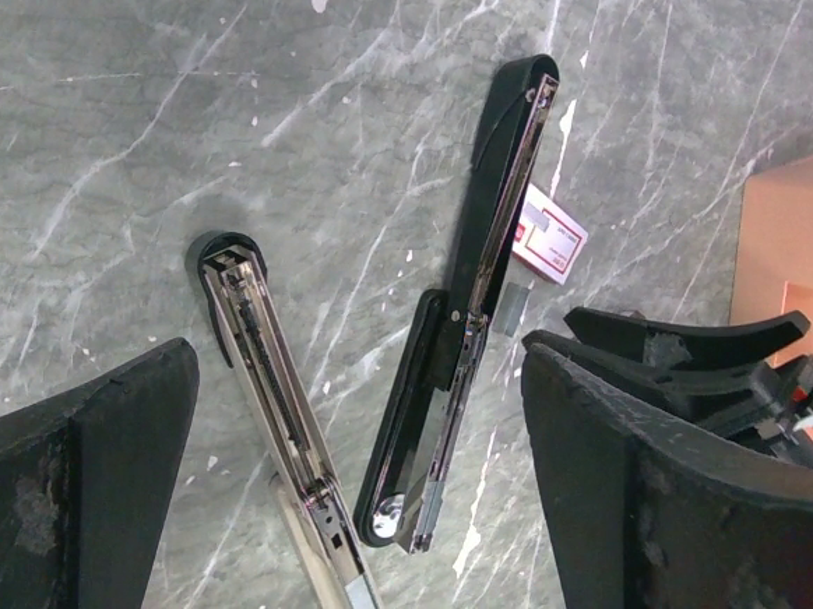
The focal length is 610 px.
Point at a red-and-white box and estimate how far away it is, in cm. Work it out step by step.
Location: (549, 235)
Edge pixels: (524, 263), (563, 211)
Apparent size = sqrt((563 - 524)^2 + (263 - 211)^2) = 65 px
Physical size: about 4.2 cm
Depth = focal length * physical size / apparent size = 610 * 4.2 / 65 = 39.4 cm
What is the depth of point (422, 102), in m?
0.308
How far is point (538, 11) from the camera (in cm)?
33.5
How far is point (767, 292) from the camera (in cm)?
50.9
